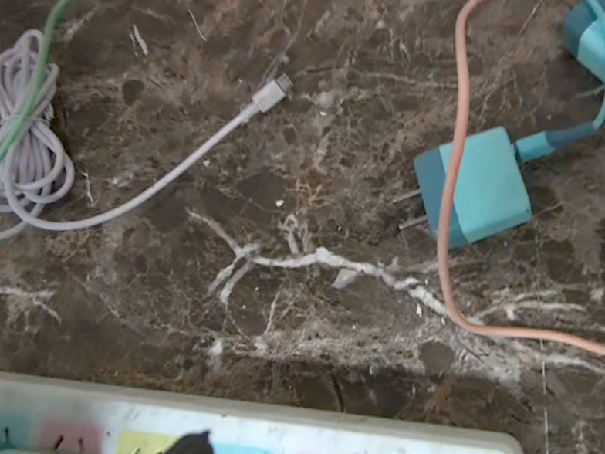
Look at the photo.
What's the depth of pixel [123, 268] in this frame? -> around 12.9 inches
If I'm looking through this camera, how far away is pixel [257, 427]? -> around 9.3 inches
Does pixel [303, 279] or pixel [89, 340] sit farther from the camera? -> pixel [89, 340]
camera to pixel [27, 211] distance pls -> around 14.4 inches
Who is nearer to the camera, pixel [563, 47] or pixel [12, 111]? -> pixel [563, 47]
